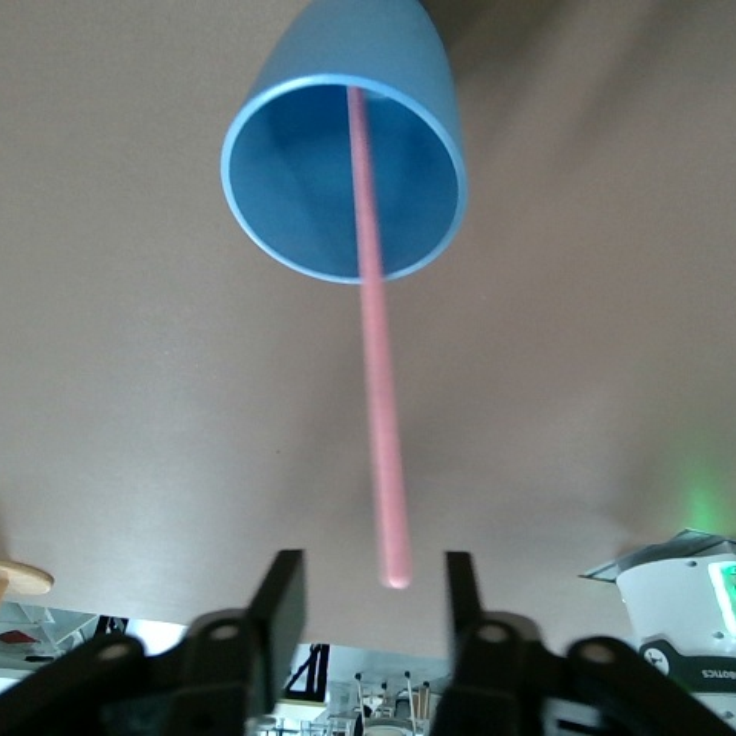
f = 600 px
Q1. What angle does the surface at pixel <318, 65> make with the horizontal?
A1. ~87°.

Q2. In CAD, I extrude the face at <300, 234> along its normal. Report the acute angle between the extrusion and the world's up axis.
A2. ~85°.

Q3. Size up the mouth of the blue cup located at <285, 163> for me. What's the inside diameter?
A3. ~0.073 metres.

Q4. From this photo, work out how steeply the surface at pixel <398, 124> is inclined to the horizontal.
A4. ~66°.

